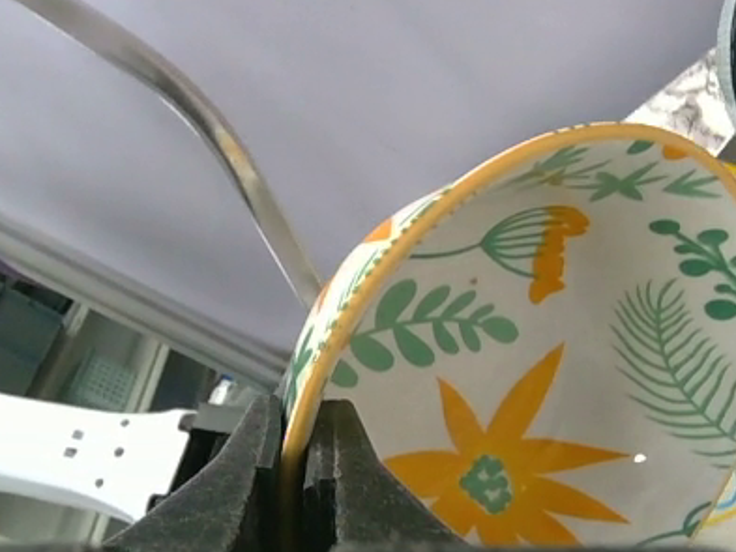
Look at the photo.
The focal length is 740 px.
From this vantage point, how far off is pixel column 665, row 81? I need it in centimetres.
49.9 centimetres from the camera.

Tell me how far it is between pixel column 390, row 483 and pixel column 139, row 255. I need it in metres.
About 0.635 metres.

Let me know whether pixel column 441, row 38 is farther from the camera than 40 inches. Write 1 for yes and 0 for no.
0

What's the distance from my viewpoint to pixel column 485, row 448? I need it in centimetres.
Close to 18.1 centimetres.

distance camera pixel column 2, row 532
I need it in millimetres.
It's roughly 1799 millimetres from the lens.

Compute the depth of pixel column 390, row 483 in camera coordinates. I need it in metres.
Around 0.093 metres.

